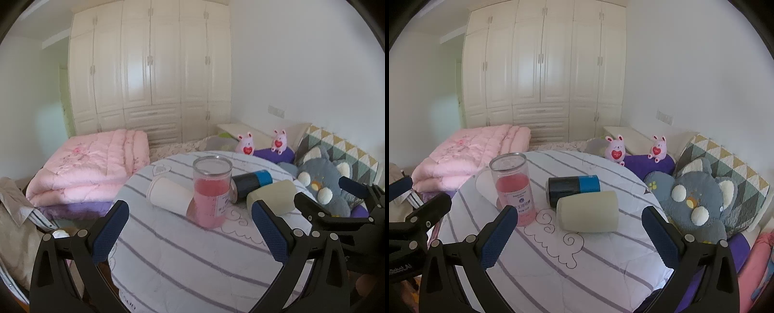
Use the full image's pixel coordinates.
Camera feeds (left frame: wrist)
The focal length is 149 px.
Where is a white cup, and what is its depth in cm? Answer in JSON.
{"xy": [168, 195], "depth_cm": 29.3}
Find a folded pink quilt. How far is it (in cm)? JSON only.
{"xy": [89, 166], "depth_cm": 77.5}
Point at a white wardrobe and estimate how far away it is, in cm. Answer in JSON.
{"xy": [149, 72], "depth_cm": 165.0}
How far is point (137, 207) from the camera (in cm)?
32.3
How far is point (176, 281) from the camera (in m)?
0.172
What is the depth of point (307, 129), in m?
0.830
